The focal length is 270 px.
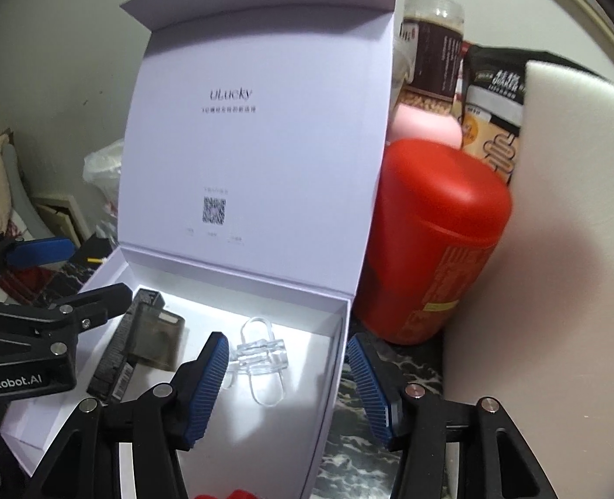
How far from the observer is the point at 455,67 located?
0.171 m

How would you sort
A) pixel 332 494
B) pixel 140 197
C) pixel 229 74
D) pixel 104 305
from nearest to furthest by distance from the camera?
pixel 104 305 → pixel 332 494 → pixel 229 74 → pixel 140 197

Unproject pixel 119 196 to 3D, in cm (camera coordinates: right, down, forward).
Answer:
(-17.4, -5.3, 20.4)

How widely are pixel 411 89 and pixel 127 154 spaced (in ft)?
0.854

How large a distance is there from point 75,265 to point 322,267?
33.5cm

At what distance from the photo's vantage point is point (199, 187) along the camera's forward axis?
18.7 centimetres

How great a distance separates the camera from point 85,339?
0.172 meters

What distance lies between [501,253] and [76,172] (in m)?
0.867

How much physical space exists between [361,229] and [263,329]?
120mm

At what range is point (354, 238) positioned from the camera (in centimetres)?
17.5

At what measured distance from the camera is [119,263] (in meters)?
0.215

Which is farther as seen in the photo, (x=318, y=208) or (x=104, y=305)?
(x=318, y=208)

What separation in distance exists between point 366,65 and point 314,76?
0.037 m

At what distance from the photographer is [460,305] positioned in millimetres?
202

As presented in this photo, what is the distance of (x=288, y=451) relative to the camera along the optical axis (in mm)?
147

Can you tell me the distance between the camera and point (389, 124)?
0.653 feet

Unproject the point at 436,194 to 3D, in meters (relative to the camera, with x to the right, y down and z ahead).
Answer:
(0.071, -0.031, 0.133)

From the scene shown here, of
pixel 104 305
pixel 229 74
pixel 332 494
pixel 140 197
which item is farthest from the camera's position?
pixel 140 197

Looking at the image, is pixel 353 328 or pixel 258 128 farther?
pixel 353 328

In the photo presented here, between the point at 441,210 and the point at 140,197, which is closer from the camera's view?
the point at 441,210

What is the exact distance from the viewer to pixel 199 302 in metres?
0.235

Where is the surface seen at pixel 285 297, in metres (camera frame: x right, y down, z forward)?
(-0.016, 0.036, 0.199)
